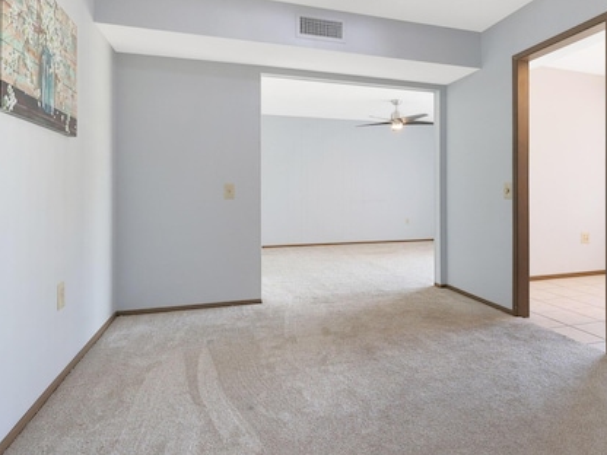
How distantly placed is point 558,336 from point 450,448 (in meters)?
1.76

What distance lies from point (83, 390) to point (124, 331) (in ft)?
3.22

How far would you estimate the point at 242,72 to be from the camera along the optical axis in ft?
12.3

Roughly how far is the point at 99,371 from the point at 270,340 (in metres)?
1.01

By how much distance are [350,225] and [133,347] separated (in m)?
5.89

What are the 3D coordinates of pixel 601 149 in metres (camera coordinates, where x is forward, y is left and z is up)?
(4.64, -3.78, 0.99)

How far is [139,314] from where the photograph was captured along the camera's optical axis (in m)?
3.73

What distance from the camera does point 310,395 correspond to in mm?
2115

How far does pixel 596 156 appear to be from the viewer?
4634 mm

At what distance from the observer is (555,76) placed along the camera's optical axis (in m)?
4.50

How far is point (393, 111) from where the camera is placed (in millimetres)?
7368

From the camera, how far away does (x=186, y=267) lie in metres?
3.80

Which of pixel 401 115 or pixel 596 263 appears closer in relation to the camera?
pixel 596 263

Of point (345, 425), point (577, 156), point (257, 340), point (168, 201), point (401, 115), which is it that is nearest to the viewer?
point (345, 425)

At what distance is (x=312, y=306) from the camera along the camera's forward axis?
379cm

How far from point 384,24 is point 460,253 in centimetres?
233

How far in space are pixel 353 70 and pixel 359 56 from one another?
48 cm

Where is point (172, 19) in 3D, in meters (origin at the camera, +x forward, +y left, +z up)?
(3.03, 0.92, 1.51)

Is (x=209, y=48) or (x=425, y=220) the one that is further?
(x=425, y=220)

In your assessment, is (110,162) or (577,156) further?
(577,156)

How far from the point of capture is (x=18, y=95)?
176 centimetres

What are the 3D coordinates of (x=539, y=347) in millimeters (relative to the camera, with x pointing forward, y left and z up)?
(2587, -1590, -808)

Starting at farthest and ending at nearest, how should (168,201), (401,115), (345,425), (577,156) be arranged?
(401,115) > (577,156) > (168,201) > (345,425)
